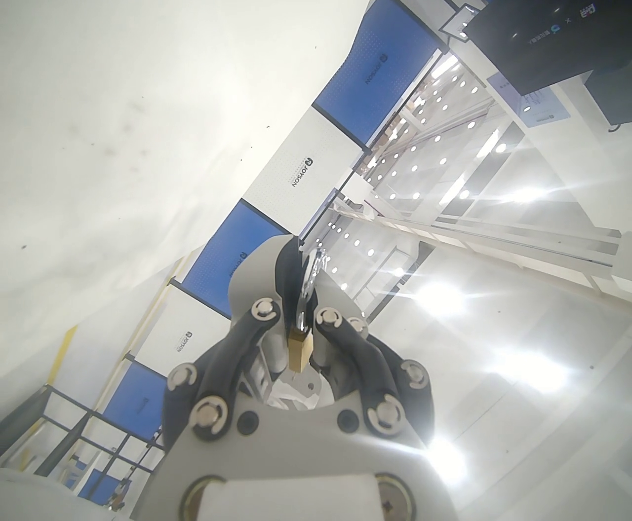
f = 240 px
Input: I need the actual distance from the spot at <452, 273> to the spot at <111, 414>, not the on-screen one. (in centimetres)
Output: approx 782.2 centimetres
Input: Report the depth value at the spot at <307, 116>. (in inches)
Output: I'd estimate 107.0 inches.
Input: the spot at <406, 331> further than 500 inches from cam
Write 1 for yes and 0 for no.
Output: 0
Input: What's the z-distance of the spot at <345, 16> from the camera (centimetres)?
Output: It's 33.1 centimetres away.
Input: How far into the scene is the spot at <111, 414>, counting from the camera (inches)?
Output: 163.7 inches from the camera.
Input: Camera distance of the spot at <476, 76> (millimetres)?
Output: About 2650 millimetres from the camera.
